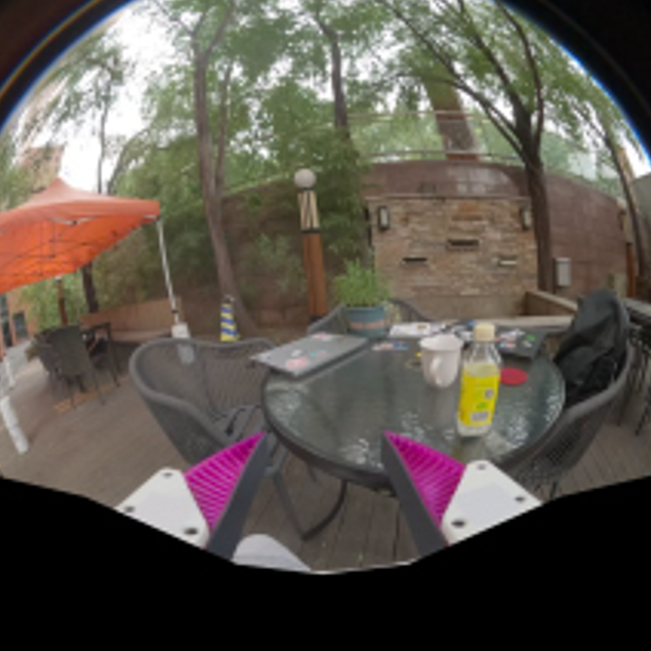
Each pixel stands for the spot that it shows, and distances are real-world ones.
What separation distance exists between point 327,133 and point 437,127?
168.5 centimetres

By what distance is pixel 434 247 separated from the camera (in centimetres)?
332.4

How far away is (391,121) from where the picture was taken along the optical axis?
296.5cm

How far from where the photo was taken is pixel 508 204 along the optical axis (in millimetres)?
2864

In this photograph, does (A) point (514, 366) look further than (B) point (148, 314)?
No

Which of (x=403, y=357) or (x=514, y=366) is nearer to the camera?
(x=514, y=366)

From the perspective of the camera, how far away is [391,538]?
79.6 centimetres

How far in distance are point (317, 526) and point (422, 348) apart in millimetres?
919

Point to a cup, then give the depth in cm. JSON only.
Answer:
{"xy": [440, 360], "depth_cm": 48.3}

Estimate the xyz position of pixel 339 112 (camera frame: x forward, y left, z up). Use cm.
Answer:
(287.9, -20.0, 303.3)

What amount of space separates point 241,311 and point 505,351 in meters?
3.317

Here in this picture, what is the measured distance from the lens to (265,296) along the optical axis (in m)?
3.532

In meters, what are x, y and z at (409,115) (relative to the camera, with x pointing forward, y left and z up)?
(2.869, -1.254, 3.128)

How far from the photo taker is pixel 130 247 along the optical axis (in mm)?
3448

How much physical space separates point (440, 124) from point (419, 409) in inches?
165.79

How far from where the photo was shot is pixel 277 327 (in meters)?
3.620

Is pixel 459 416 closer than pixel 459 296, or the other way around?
pixel 459 416

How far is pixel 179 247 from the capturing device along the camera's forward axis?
3.293 m
